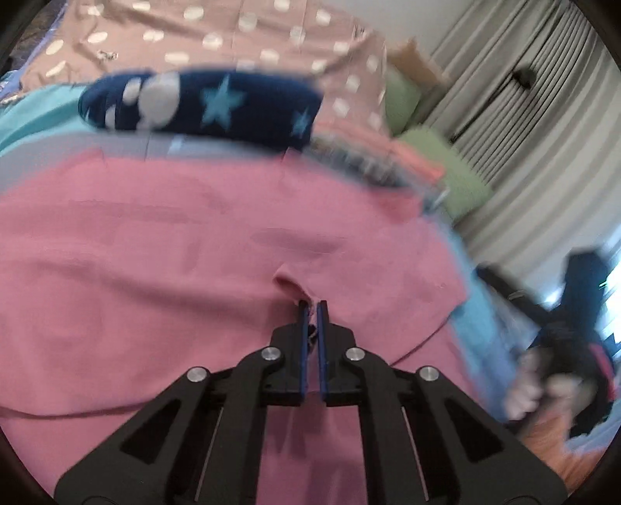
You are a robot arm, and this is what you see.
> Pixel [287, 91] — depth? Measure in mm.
228mm
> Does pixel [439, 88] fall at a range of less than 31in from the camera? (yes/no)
No
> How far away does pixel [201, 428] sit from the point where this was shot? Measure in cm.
4.8cm
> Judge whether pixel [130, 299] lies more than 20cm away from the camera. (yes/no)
No
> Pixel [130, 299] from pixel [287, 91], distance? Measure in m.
0.250m
